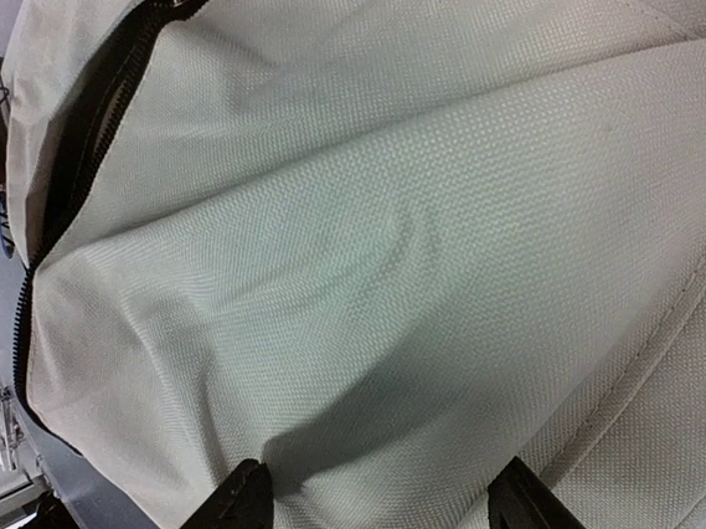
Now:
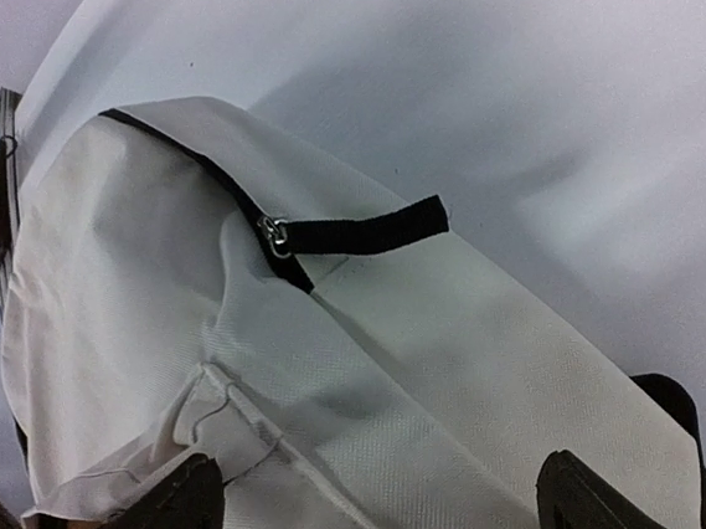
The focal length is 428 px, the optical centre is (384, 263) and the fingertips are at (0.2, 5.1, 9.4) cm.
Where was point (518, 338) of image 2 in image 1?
out of view
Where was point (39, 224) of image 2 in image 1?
[39, 20]
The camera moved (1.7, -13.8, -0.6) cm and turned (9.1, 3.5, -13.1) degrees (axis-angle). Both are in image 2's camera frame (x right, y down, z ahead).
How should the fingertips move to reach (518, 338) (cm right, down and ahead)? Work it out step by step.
Same point in image 1: out of view, so can't triangulate
Estimated depth ≈ 13.6 cm
Right of the camera ≈ 4.4 cm
Down from the camera ≈ 2.5 cm
From the fingertips = (right, down, depth) − fingertips = (4.4, 2.5, 13.6) − (0.2, 5.1, 9.4) = (4.2, -2.6, 4.2) cm
Is that point where the fingertips would close? no
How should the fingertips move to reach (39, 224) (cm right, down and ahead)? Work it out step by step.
Same point in image 1: (39, 20)
Lens distortion: too large to triangulate
Estimated depth ≈ 18.4 cm
Right of the camera ≈ -19.2 cm
Down from the camera ≈ -2.2 cm
From the fingertips = (right, down, depth) − fingertips = (-19.2, -2.2, 18.4) − (0.2, 5.1, 9.4) = (-19.4, -7.3, 9.0) cm
Is that point where the fingertips would close? no
